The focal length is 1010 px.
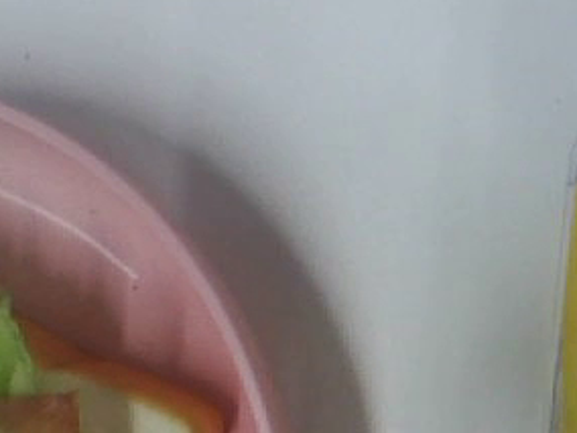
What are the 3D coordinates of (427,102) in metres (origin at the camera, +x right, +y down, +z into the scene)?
(0.033, -0.027, 0.238)

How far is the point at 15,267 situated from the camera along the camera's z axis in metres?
0.256

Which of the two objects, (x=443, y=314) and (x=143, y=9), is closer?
(x=443, y=314)

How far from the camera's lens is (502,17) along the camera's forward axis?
23.5 cm

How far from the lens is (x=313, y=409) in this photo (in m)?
0.239

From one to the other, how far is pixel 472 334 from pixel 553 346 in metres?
0.019

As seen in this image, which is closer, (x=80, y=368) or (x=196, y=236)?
(x=80, y=368)

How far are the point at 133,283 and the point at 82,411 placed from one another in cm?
3.6

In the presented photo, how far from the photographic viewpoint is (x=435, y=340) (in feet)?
0.763

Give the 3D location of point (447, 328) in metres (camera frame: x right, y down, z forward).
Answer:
(0.037, 0.026, 0.232)

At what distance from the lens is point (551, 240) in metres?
0.228

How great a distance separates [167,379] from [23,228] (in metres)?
0.052

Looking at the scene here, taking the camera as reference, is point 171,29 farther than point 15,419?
Yes

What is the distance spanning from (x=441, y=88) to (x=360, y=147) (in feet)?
0.077

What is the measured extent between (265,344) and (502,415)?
5.9 cm

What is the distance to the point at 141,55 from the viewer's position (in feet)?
0.849

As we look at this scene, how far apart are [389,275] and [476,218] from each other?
0.080 ft

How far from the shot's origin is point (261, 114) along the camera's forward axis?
0.249 metres

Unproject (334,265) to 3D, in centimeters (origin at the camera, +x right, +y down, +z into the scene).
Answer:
(1.1, 1.2, 24.1)

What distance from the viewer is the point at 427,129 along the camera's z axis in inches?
9.36

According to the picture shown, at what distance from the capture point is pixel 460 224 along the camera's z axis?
0.234 m
